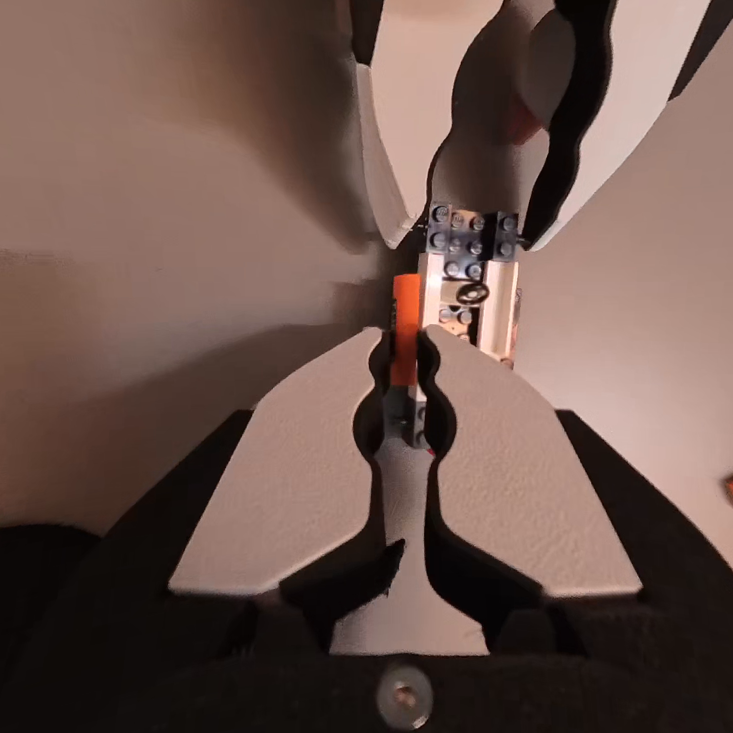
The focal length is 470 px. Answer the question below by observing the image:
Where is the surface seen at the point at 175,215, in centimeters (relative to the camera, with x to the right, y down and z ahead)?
(-6.5, -5.3, 17.3)

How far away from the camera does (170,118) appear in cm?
17.3

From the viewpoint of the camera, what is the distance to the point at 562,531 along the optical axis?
0.226 feet

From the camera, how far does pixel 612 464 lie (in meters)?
0.079

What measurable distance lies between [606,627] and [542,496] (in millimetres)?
21

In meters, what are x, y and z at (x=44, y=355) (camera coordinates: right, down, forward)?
(-0.107, -0.004, 0.171)

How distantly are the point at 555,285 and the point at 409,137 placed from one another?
0.289 ft

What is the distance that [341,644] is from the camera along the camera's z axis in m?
0.173

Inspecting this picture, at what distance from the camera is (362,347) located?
0.379 ft

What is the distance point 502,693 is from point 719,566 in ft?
0.126

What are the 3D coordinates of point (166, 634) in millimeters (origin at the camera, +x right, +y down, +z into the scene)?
(-24, 33, 61)

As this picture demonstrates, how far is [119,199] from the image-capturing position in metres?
0.172

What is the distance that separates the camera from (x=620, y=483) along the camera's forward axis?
76mm

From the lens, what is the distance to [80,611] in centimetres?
6.5

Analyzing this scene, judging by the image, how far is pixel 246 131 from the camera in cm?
17.4
